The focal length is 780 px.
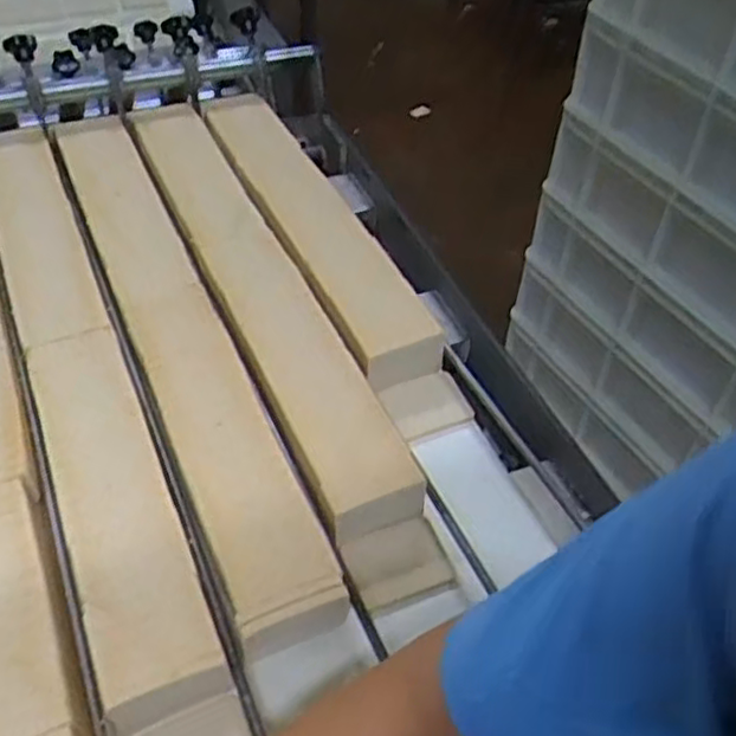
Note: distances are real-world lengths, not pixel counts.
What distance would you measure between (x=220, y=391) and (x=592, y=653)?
40.7 cm

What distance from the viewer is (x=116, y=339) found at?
0.675 m

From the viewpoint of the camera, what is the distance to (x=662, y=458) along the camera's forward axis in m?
1.218

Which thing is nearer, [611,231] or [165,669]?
[165,669]

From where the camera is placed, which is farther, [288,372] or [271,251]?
[271,251]

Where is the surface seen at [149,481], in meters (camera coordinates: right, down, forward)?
(-0.162, 0.084, 0.576)

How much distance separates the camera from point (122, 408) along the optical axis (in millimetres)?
619

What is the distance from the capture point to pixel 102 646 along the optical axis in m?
0.486

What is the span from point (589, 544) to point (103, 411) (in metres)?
0.421

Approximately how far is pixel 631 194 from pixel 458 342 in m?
0.522

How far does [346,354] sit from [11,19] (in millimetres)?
981

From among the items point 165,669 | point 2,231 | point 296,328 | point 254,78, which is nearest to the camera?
point 165,669

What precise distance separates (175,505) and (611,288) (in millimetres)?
862

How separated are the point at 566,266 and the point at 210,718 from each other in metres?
0.994

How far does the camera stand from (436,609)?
1.871 ft

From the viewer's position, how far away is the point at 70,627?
0.505 metres

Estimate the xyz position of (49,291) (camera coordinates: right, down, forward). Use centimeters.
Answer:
(-29.4, -7.0, 71.5)

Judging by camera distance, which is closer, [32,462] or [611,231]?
[32,462]

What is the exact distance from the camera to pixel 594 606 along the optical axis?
1.011ft

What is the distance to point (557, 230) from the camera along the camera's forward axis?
1287mm

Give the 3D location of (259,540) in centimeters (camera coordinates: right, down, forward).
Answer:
(-7.7, 12.3, 55.3)

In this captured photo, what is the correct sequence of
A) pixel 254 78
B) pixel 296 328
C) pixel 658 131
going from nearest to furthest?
pixel 296 328 → pixel 254 78 → pixel 658 131

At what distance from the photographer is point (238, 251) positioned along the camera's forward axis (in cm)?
74.8
